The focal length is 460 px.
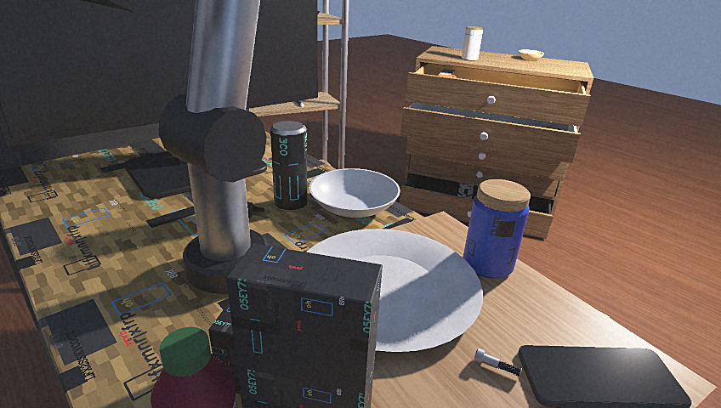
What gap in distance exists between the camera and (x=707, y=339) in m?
1.387

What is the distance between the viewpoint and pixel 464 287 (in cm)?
55.3

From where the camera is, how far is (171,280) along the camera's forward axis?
0.559 m

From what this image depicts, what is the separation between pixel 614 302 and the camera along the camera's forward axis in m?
1.522

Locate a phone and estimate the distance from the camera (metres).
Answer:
[600, 377], 0.447 metres

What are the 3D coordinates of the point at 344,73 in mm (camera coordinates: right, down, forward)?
(-50, -417, 1454)

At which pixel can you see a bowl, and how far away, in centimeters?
(354, 192), 77.6 centimeters

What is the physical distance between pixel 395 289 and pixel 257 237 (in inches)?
7.46

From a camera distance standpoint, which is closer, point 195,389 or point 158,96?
point 195,389

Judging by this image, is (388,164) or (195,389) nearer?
(195,389)

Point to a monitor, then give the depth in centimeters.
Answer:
(133,71), 71.0 centimeters

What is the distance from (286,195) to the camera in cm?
70.0

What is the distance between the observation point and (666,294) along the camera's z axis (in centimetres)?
157.0

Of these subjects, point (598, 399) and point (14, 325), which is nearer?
point (598, 399)

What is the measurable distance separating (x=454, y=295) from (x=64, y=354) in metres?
0.419

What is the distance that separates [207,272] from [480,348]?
0.314 m

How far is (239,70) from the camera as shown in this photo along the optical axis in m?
0.458

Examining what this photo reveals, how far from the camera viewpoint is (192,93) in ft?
1.510

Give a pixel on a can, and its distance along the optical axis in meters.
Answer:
(289,165), 0.676 meters

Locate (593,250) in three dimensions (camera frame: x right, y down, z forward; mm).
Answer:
(915, 182, 1792)

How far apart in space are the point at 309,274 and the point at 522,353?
29.9 centimetres
